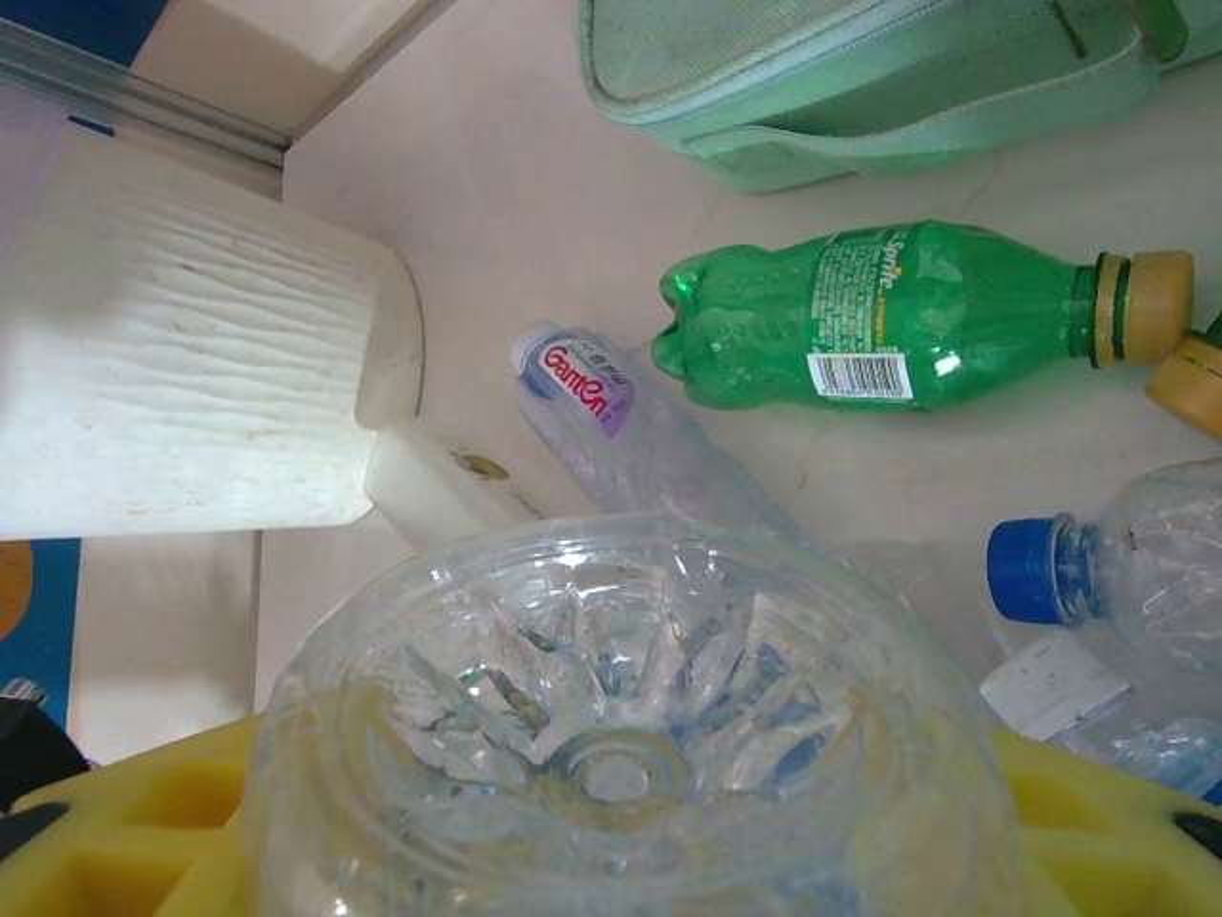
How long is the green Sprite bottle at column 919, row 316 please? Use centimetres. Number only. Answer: 14.9
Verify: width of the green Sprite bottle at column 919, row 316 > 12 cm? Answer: no
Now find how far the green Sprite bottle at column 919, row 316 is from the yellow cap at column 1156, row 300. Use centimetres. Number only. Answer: 5.6
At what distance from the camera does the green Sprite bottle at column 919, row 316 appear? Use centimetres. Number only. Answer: 21.5
